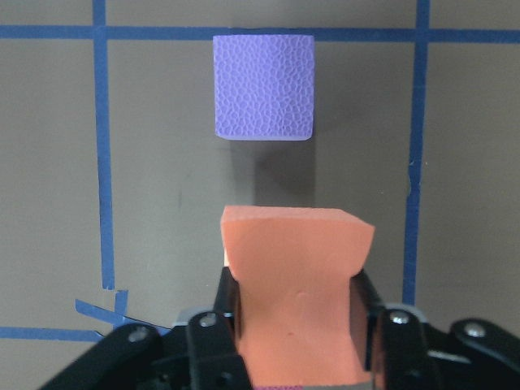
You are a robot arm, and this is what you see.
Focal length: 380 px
Before the grasp: does the purple block at (263, 87) fit within a 0.09 metres grip aperture? Format: JSON
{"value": true}
Estimate depth: the orange block at (297, 261). (Unit: meters) Format: JSON
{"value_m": 0.142}
What's the distance to the purple block at (263, 87) from the camera position in meters? Format: JSON
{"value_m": 0.220}
